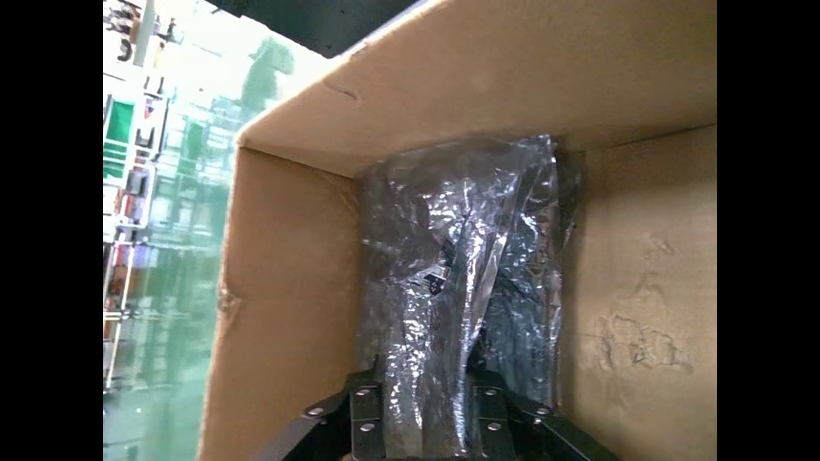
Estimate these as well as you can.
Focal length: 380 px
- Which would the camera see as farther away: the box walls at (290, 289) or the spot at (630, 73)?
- The box walls at (290, 289).
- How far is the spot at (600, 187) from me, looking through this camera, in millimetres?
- 220 mm.
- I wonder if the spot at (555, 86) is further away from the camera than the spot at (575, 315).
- No.
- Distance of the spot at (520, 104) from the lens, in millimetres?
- 184 mm.
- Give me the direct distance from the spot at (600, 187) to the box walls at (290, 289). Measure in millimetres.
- 213 mm.
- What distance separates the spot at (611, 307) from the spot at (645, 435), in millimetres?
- 62 mm.
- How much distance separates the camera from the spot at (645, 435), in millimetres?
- 183 mm.
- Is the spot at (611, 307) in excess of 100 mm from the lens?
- Yes.
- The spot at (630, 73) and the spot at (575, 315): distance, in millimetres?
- 131 mm.
